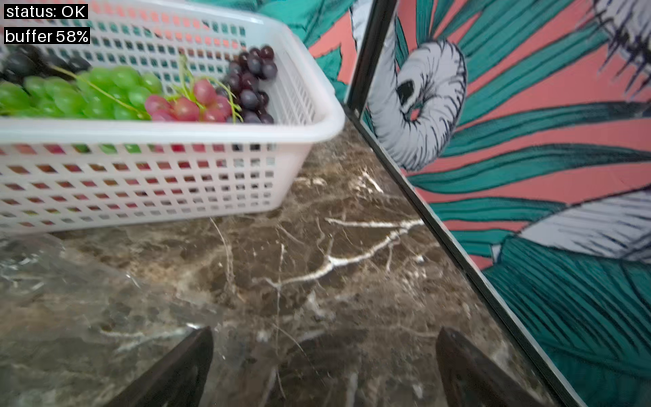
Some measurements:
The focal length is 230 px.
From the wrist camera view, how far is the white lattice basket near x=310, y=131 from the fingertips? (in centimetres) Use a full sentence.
Distance from the claw tips to the white lattice basket near x=310, y=131 is estimated at 10.5 cm.
